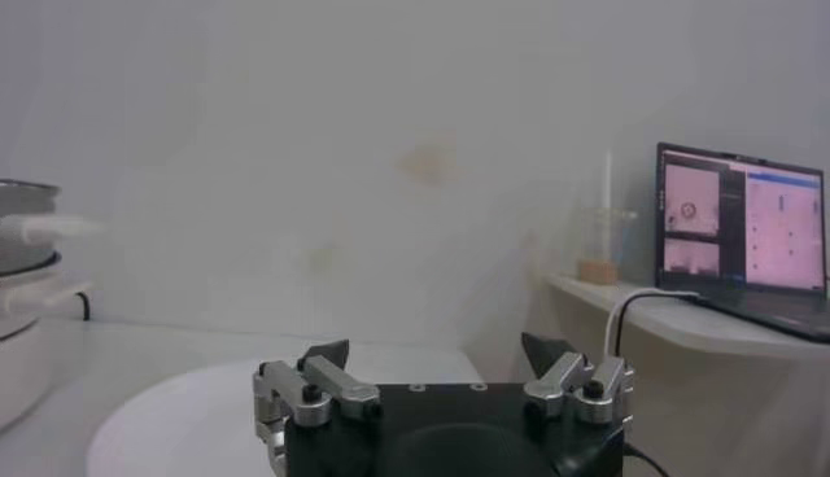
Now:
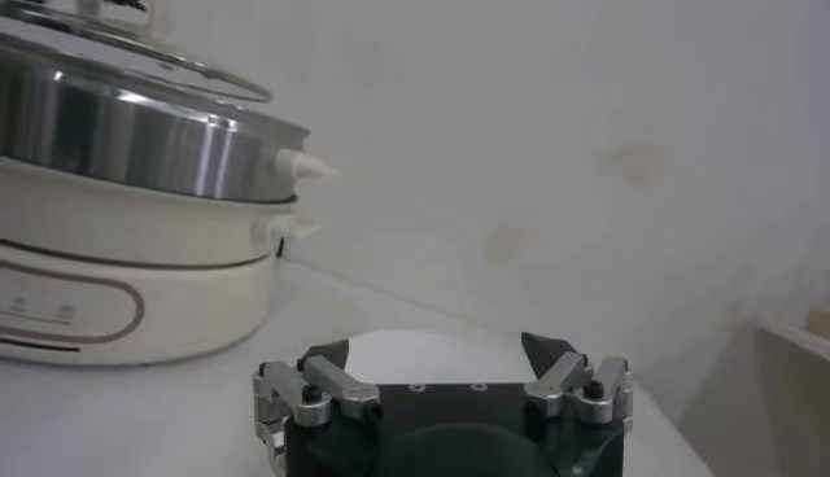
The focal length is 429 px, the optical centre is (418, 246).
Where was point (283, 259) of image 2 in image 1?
[88, 321]
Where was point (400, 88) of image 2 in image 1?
[187, 125]
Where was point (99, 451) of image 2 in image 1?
out of view
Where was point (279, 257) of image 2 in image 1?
[86, 319]
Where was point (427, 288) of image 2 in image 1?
[258, 315]
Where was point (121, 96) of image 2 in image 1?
out of view
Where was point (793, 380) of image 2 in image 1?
[582, 320]
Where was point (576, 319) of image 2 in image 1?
[404, 312]
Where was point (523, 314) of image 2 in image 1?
[356, 319]
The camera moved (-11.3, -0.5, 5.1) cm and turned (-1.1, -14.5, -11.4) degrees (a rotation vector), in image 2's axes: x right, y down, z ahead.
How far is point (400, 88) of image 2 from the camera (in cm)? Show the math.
In image 1: (187, 125)
Lens distortion: small
Corrected for the turn = (187, 125) rotated by (1.1, 14.5, 11.4) degrees = (337, 97)
Shift in x = 337 - 400 = -63 px
Pixels from centre = 337 - 418 = -81 px
Depth = (focal length * move right - pixels from centre * move ahead) / shift = (429 * (-11.3) - (-81) * 5.1) / (-63) = (-4847.7 - (-413.1)) / (-63) = -4434.6 / (-63) = 70.4 cm
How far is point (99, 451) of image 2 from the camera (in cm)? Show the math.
In image 1: out of view, so can't triangulate
Depth ≈ 26.1 cm
